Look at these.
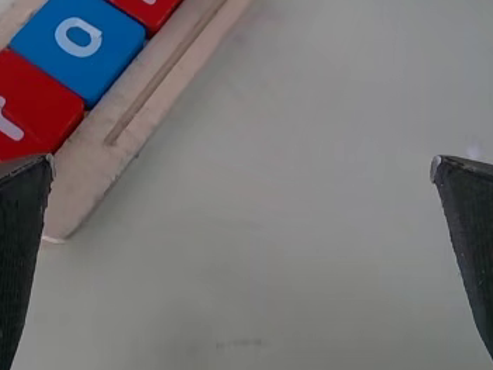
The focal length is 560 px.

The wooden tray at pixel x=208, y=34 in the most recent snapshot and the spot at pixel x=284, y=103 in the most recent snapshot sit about 3.4 cm from each other.
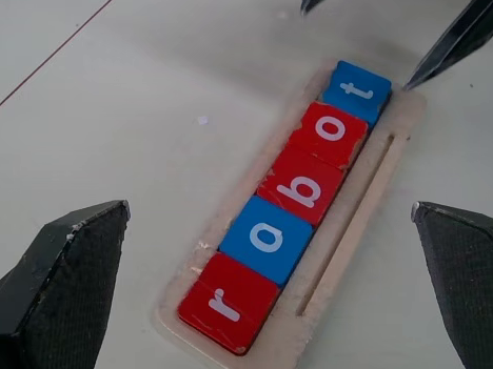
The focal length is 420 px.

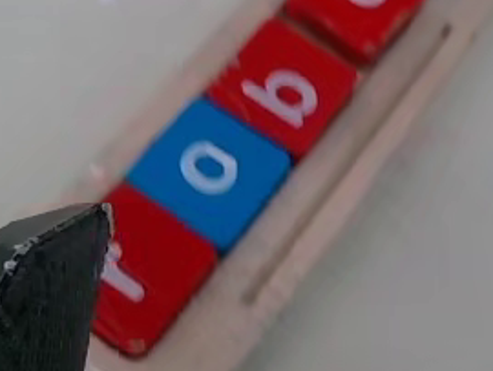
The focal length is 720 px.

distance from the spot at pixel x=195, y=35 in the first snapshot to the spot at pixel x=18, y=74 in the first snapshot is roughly 5.8 cm
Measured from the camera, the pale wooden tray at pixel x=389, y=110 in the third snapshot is 19.8 cm away.
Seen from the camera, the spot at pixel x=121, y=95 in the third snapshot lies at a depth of 19.1 cm.
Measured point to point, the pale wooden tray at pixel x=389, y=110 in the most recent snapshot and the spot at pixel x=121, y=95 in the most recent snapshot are 7.3 cm apart.
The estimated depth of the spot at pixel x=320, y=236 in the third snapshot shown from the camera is 18.3 cm.
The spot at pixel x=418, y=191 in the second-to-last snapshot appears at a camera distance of 20.0 cm.
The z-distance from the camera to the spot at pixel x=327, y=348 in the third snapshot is 17.2 cm.
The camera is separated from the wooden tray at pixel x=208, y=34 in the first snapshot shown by 18.0 cm.
